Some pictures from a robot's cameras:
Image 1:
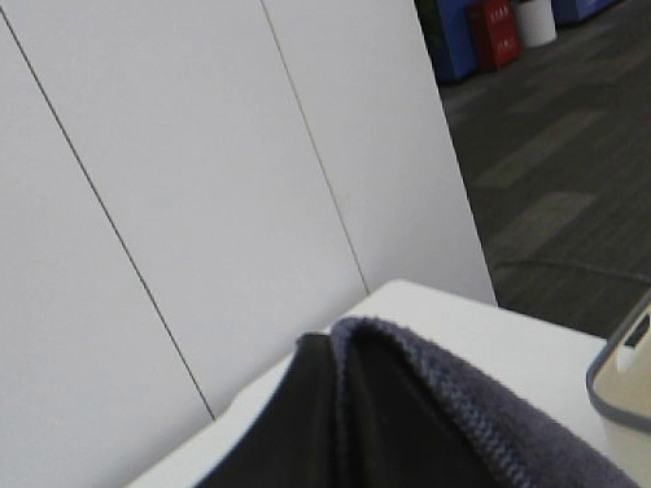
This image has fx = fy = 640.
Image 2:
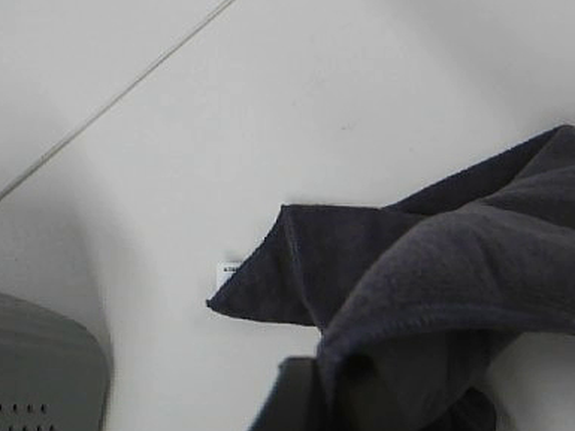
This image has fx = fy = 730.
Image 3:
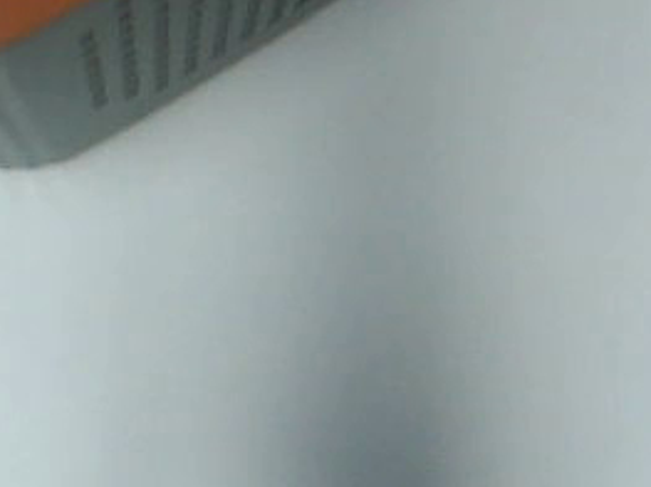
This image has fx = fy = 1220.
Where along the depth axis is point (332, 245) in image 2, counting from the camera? 40.0cm
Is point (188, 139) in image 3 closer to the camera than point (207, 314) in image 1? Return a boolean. True
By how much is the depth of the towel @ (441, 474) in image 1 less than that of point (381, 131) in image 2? 34.0cm
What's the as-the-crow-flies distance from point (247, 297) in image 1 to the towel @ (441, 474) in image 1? 109.4cm
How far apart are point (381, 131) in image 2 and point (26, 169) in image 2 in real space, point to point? 25.3cm
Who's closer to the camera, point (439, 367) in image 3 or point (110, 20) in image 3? Point (110, 20) in image 3
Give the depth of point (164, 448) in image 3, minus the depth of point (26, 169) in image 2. -12.4cm
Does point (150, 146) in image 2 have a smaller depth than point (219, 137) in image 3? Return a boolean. False
